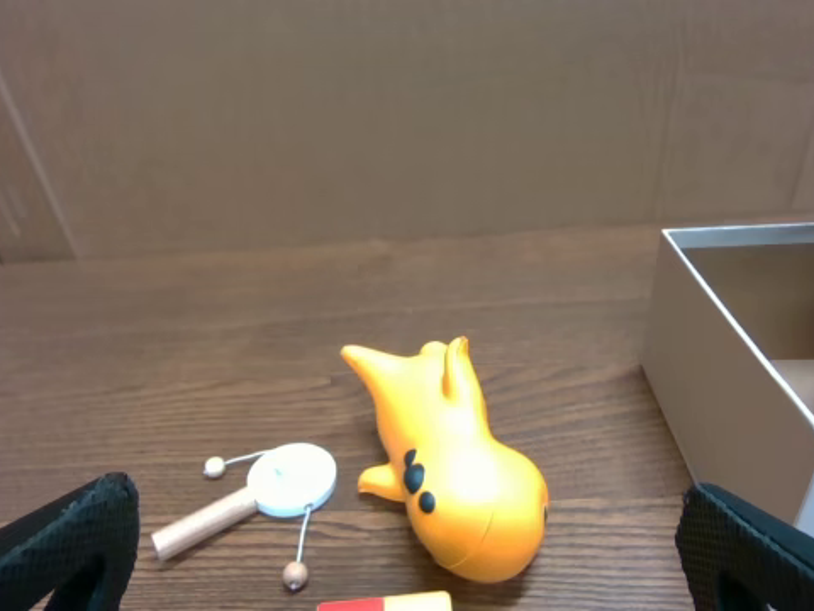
In the camera image, the yellow toy is absent from which side of the rattle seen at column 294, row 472: right or left?
Options: left | right
left
A tool is carried from the rattle straight over to the yellow toy. Does it head left or right in the picture?
Options: left | right
right
